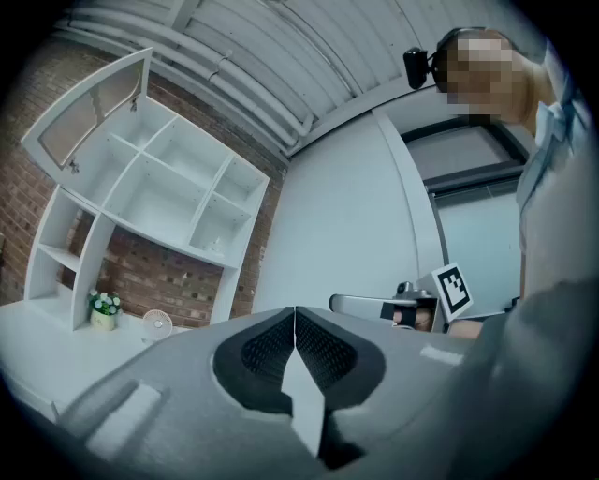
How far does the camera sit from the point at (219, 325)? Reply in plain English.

In this image, the depth of the point at (219, 325) is roughly 7.1 cm.

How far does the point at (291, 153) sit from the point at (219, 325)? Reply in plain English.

Straight-line distance, the point at (219, 325) to the point at (291, 153): 161.3 cm.

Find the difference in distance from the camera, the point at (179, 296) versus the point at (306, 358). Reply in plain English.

The point at (179, 296) is more remote from the camera than the point at (306, 358) by 59.7 cm.

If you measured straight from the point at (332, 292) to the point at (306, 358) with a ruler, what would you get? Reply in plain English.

The estimated distance from the point at (306, 358) to the point at (332, 292) is 62.7 cm.

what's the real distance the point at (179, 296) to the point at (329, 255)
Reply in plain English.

The distance separating the point at (179, 296) and the point at (329, 255) is roughly 94.9 cm.

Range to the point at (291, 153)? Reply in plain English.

In this image, the depth of the point at (291, 153) is roughly 136.9 cm.

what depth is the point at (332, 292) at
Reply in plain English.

The depth of the point at (332, 292) is 66.5 cm.

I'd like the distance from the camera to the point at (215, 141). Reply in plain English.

From the look of it, the point at (215, 141) is 68.2 cm from the camera.

